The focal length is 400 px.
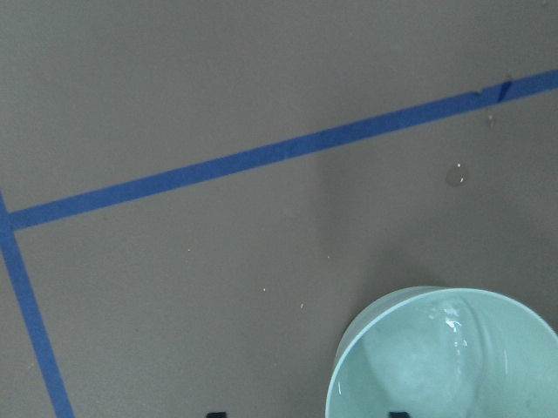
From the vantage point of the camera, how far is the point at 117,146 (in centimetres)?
21.0

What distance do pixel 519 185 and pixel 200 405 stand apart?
0.691 feet

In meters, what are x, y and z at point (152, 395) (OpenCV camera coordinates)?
(-0.071, 0.103, 0.225)

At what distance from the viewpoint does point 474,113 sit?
0.211 m

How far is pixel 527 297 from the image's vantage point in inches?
8.74

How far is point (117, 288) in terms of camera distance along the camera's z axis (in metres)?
0.218

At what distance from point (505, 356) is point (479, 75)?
0.489 ft

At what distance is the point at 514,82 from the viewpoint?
0.687 feet

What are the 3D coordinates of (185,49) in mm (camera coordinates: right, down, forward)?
(-48, -82, 205)

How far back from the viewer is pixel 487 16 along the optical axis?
8.08 inches

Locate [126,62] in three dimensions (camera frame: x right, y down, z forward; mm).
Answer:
(-77, -76, 206)

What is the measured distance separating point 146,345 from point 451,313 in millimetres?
167

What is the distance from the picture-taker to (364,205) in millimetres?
215

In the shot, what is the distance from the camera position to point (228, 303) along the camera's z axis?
0.721ft

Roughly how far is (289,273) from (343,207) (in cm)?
4.6

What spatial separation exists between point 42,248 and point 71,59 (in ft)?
0.328

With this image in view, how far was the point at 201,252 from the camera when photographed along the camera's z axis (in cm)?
21.6

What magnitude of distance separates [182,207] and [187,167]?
0.021m
